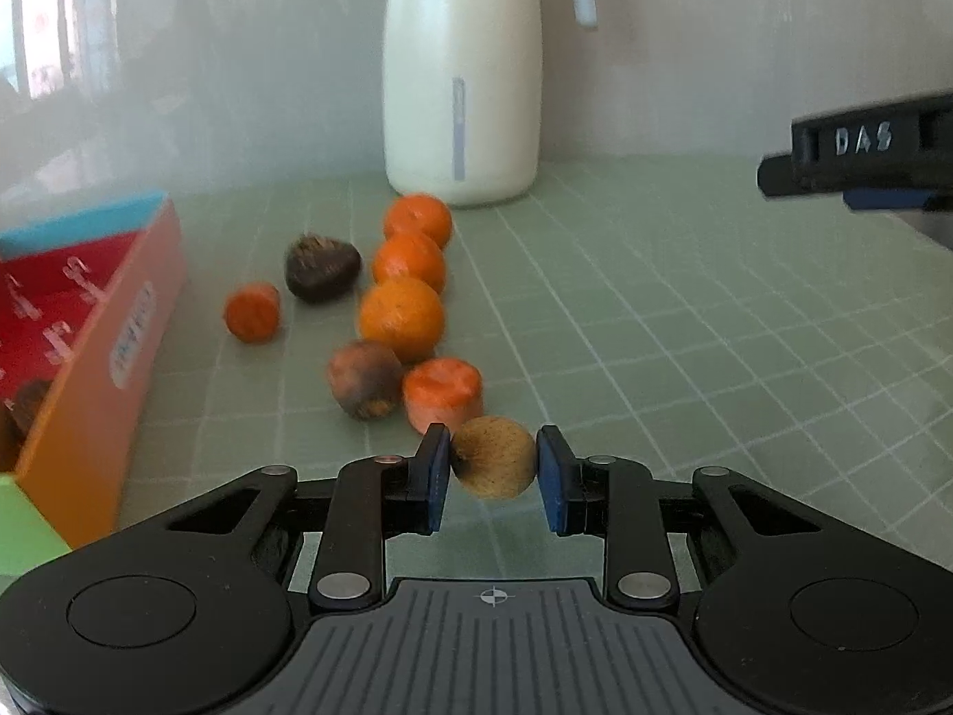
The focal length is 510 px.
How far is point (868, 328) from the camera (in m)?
0.27
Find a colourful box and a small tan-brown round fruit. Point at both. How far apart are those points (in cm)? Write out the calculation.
Colourful box: pixel (69, 300), depth ≈ 26.5 cm
Small tan-brown round fruit: pixel (492, 455), depth ≈ 13.0 cm
Offset across the image ≈ 29.7 cm
Depth offset = 26.5 - 13.0 = 13.5 cm
Distance = sqrt(offset across the image^2 + depth offset^2) = sqrt(29.7^2 + 13.5^2) = 32.6 cm
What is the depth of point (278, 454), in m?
0.18
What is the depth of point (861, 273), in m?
0.33
